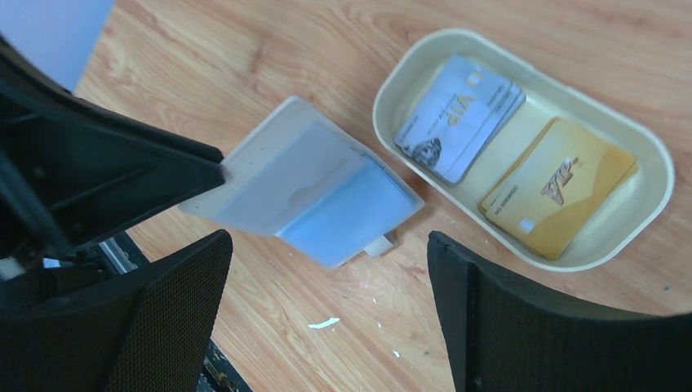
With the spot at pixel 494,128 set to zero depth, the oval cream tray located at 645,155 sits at -5 cm.
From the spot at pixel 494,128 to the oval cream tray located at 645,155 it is 9 cm.
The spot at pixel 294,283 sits 34 cm from the camera.
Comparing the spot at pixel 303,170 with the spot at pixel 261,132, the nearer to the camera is the spot at pixel 261,132.
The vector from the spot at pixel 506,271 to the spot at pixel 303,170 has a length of 15 cm.
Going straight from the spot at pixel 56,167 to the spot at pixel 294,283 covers 23 cm.
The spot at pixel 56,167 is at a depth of 16 cm.
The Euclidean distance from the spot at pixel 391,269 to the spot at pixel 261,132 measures 17 cm.
